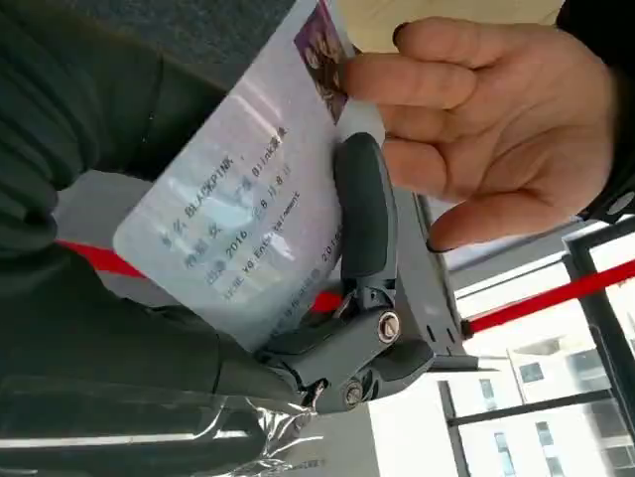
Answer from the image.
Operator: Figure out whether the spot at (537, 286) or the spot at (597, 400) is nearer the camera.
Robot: the spot at (597, 400)
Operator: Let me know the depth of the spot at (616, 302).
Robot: 9.5 feet
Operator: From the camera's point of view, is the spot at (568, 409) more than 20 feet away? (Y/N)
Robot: N
